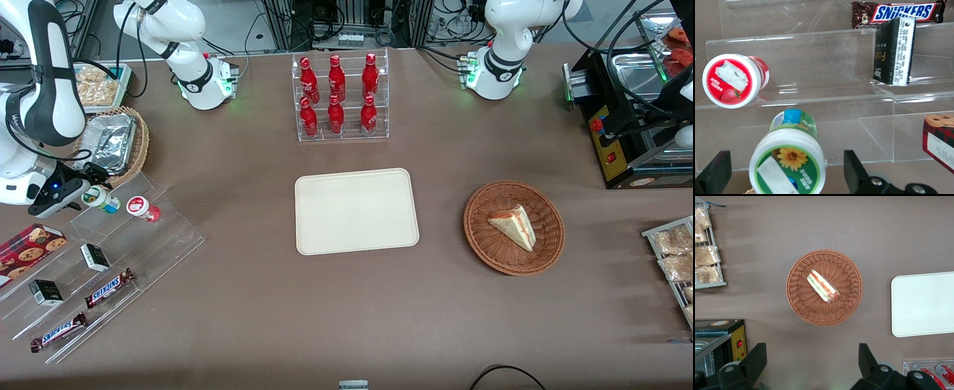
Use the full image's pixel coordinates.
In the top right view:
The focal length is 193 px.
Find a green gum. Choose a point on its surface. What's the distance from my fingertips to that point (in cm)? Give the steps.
Where the fingertips would meet: at (788, 152), depth ~ 15.5 cm
Green gum: at (788, 169), depth ~ 13.1 cm
Forward = object depth - fingertip depth = 13.1 - 15.5 = -2.4 cm
Right of the fingertips ~ 0.1 cm
Down from the fingertips ~ 0.3 cm
Straight-line distance = sqrt(forward**2 + right**2 + down**2) = sqrt((-2.4)**2 + 0.1**2 + 0.3**2) = 2.4 cm
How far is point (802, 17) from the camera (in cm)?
34.1
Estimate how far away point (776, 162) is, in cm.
13.1
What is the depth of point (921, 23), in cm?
30.1
